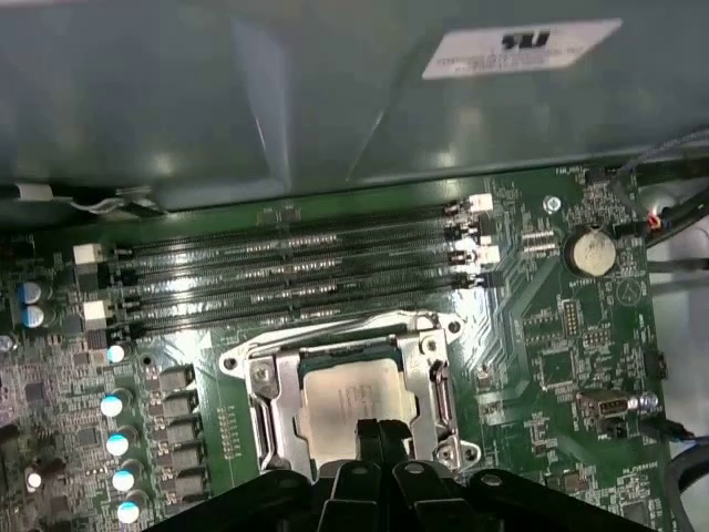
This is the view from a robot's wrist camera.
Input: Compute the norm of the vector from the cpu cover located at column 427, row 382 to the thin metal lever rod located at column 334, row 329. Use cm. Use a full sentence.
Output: In the real scene, the cpu cover located at column 427, row 382 and the thin metal lever rod located at column 334, row 329 are separated by 4.4 cm, point to point.
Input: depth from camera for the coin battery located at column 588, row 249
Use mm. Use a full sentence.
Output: Relative to the camera, the coin battery located at column 588, row 249 sits at a depth of 189 mm.
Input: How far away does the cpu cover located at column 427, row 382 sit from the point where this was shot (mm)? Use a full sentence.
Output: From the viewpoint of this photo, the cpu cover located at column 427, row 382 is 180 mm away.
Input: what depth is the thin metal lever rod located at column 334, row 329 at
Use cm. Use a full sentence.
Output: The thin metal lever rod located at column 334, row 329 appears at a camera distance of 18.0 cm.
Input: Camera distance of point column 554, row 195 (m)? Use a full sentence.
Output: The camera is separated from point column 554, row 195 by 0.193 m.
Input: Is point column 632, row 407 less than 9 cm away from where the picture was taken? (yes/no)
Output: no
